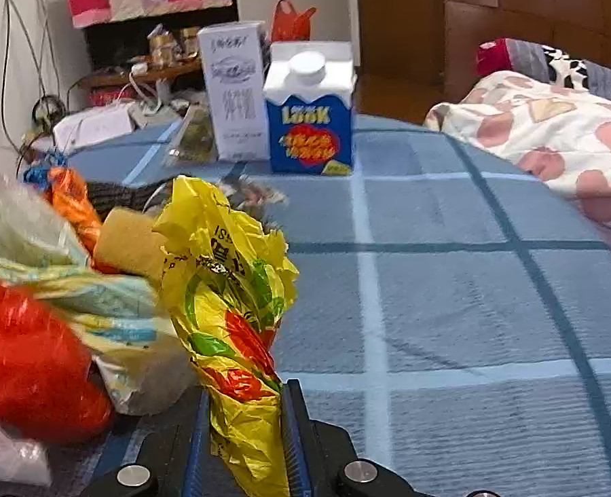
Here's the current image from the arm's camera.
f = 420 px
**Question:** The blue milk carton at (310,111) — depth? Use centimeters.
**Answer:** approx. 33.5 cm

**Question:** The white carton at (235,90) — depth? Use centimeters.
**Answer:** approx. 35.5 cm

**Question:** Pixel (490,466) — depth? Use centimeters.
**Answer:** approx. 13.2 cm

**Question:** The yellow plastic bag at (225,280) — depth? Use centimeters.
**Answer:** approx. 12.7 cm

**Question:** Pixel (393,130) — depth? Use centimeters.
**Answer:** approx. 43.4 cm

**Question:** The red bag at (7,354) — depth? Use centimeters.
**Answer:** approx. 9.2 cm

